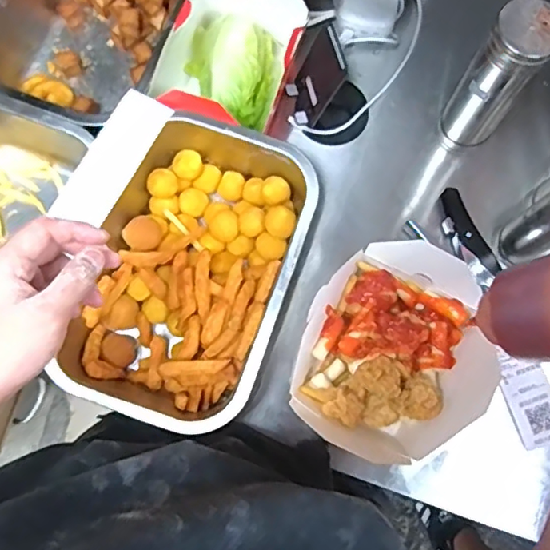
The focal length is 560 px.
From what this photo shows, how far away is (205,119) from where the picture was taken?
0.599m

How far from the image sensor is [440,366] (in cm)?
60.2

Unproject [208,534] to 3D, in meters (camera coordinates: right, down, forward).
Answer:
(-0.036, 0.140, 0.306)

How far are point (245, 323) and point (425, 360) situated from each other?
0.198 metres

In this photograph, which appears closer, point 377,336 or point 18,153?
point 377,336

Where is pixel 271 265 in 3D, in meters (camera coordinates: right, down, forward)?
(-0.004, -0.011, 0.624)

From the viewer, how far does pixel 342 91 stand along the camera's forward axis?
0.691 metres

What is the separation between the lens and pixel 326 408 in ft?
1.900

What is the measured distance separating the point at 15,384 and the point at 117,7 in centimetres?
51.8

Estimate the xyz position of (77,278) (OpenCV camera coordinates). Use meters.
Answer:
(-0.129, 0.002, 0.373)

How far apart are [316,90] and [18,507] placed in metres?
0.502

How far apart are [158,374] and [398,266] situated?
0.933 feet

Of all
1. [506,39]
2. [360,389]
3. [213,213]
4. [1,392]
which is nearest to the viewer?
[1,392]

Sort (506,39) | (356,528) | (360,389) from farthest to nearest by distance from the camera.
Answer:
1. (360,389)
2. (506,39)
3. (356,528)

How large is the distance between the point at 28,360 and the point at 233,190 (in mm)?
365

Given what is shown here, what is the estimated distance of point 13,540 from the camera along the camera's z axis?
0.964 feet

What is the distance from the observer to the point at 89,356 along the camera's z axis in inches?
23.53

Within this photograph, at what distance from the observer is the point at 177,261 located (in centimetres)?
63.1

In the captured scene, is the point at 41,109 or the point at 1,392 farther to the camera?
the point at 41,109

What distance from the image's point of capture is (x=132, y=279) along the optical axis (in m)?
0.642

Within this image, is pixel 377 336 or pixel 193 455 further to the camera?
pixel 377 336

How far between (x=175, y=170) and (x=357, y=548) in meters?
0.439

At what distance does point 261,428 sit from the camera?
2.108 feet
